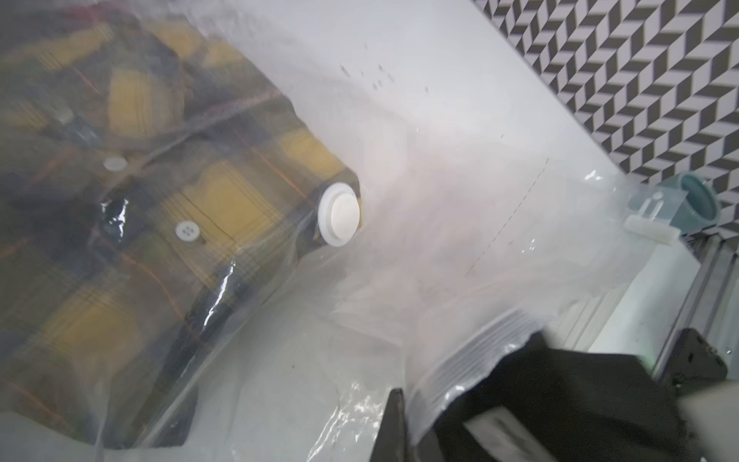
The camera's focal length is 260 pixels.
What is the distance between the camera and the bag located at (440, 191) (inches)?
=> That's 12.8 in.
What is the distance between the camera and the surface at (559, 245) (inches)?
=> That's 14.0 in.
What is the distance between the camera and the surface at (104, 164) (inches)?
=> That's 5.9 in.
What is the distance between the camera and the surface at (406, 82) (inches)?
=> That's 14.6 in.
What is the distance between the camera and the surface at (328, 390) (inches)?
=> That's 9.0 in.
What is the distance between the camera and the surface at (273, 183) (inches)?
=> That's 7.0 in.
